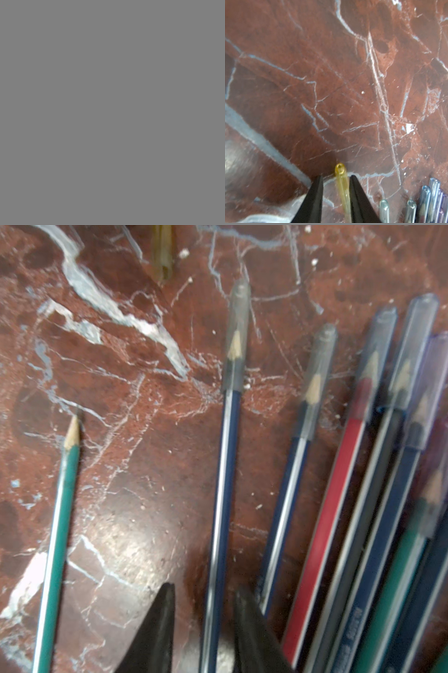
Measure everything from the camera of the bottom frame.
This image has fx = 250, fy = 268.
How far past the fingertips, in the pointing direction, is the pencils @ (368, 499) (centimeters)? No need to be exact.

about 2 cm

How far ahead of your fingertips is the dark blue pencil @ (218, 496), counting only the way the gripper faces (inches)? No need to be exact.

about 1 in

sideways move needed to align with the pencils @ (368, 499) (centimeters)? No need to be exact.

7 cm to the right

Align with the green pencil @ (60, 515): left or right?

left

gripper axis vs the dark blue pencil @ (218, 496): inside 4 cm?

yep

